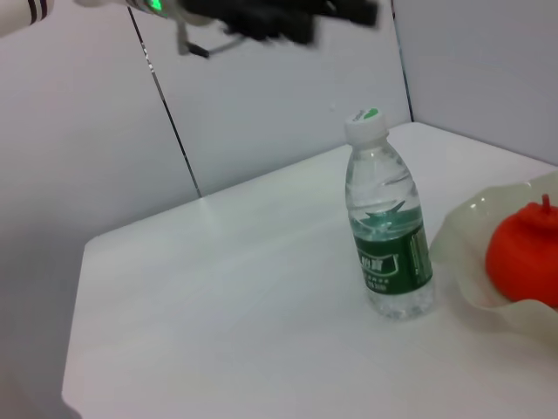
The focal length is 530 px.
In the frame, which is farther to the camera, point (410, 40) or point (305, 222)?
point (410, 40)

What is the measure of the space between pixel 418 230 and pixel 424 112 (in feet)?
1.70

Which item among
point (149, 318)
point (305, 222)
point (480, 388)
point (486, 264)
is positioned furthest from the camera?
point (305, 222)

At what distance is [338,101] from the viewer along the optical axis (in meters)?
0.90

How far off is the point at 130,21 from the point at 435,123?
0.50 meters

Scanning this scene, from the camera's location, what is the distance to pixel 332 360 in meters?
0.44

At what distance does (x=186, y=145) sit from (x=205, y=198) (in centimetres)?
9.2

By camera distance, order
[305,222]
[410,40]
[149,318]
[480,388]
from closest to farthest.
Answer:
[480,388] < [149,318] < [305,222] < [410,40]

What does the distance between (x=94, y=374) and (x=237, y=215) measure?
32.2 cm

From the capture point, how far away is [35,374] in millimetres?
911

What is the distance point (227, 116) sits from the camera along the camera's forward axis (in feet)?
2.81

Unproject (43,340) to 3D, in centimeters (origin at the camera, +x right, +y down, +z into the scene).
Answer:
(-40.5, 21.7, 89.4)

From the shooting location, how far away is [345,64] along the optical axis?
2.883 feet

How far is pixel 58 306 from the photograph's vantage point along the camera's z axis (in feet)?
2.89

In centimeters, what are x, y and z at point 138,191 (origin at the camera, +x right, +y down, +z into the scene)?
(-23.7, -3.1, 85.6)

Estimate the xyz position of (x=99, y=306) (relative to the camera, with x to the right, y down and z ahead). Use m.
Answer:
(-0.220, 0.114, 0.633)

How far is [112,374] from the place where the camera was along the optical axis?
505 mm

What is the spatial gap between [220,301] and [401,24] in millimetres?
557

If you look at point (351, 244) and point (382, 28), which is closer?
point (351, 244)

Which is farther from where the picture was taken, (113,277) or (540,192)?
(113,277)

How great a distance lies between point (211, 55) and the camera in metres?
0.82

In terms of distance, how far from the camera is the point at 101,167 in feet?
2.71

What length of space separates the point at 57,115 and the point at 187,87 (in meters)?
0.19
